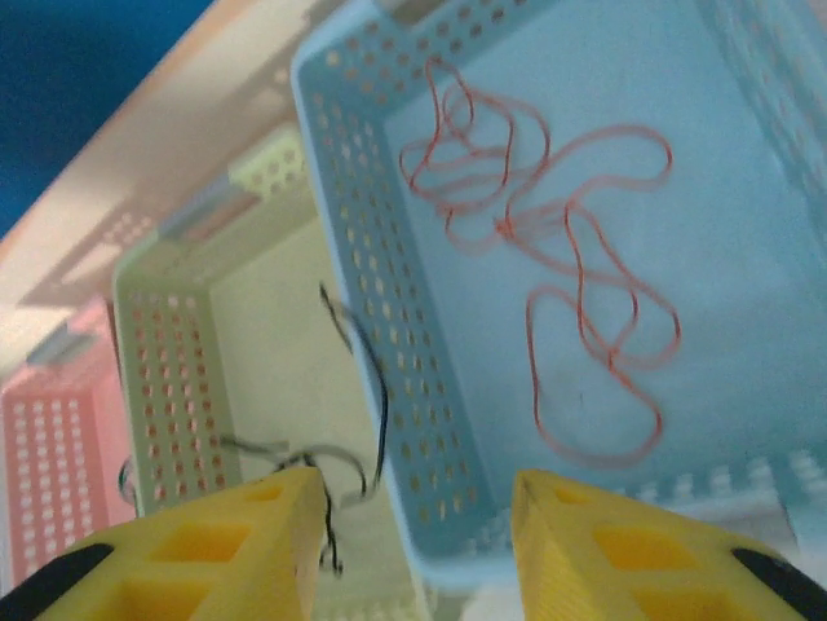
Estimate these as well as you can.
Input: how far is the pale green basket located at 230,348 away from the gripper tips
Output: The pale green basket located at 230,348 is 36.6 centimetres away.
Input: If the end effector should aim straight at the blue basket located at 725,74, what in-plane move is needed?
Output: Approximately 14.8 centimetres to the right and 6.5 centimetres up.
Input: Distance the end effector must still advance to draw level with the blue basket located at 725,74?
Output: 19.9 centimetres forward.
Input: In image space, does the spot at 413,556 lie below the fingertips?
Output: Yes.
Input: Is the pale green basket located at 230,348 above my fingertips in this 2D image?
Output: Yes.
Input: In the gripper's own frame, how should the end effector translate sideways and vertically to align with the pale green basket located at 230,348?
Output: The in-plane displacement from the gripper axis to the pale green basket located at 230,348 amounts to 15.6 centimetres to the left and 14.8 centimetres down.
